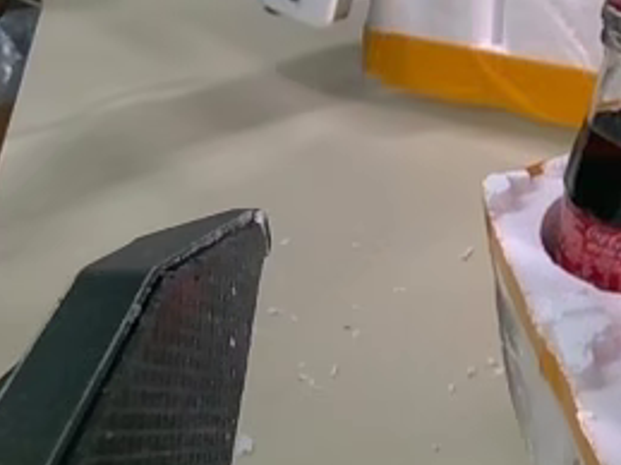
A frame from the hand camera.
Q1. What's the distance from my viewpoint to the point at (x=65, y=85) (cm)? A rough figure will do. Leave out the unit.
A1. 64

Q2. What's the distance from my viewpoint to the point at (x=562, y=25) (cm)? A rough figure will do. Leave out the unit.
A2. 50

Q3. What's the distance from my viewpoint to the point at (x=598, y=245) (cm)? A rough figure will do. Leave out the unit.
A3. 29

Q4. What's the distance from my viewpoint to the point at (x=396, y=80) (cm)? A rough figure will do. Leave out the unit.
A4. 56

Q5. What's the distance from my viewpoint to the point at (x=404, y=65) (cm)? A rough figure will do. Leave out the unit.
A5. 55

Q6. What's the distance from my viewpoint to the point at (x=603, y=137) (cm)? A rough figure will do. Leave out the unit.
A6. 28

